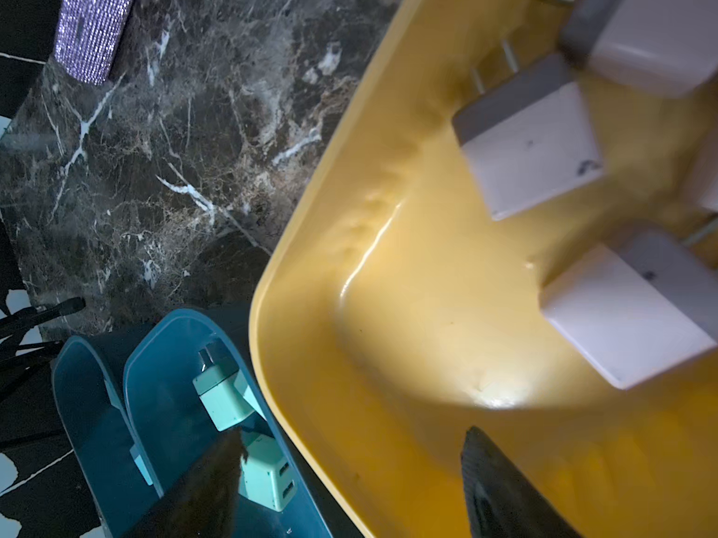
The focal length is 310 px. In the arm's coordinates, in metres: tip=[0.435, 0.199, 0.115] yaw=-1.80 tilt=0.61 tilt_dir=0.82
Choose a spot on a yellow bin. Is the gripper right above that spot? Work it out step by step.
Yellow bin: at (411, 294)
Spot straight below the gripper: (437, 333)
Error right in the picture: about -0.016 m
Error up in the picture: about 0.019 m
Picture right, in the arm's axes = (cos(yaw), sin(yaw)) = (cos(-1.80), sin(-1.80)) = (-0.227, -0.974)
Picture up, in the arm's axes = (-sin(yaw), cos(yaw)) = (0.974, -0.227)
Move = error right * picture right + error up * picture up = -0.016 * (-0.227, -0.974) + 0.019 * (0.974, -0.227) = (0.022, 0.011) m
New position = tip + move = (0.435, 0.199) + (0.022, 0.011) = (0.457, 0.210) m
Length of the move = sqrt(0.022^2 + 0.011^2) = 0.025 m
Lined up (within 0.02 m)? 0.025 >= 0.02, so no
